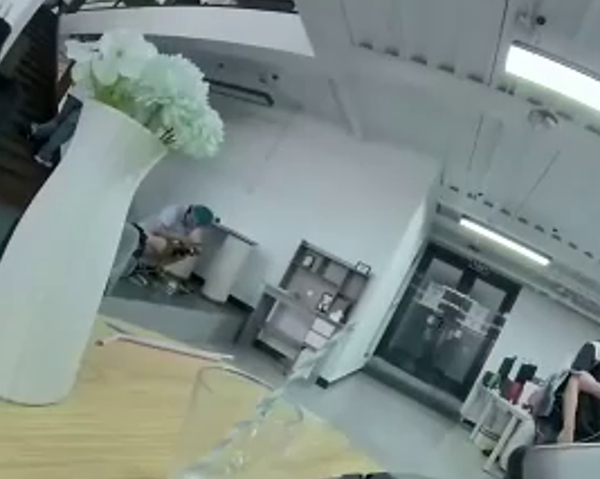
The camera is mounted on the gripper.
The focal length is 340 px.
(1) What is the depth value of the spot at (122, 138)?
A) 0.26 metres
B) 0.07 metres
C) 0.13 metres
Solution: A
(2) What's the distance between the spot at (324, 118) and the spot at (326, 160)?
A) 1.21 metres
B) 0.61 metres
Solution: B
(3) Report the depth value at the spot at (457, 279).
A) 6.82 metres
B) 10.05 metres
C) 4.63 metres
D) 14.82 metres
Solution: C
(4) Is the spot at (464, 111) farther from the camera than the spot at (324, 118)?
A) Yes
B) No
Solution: B
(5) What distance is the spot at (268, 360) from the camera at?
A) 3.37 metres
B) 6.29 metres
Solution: A
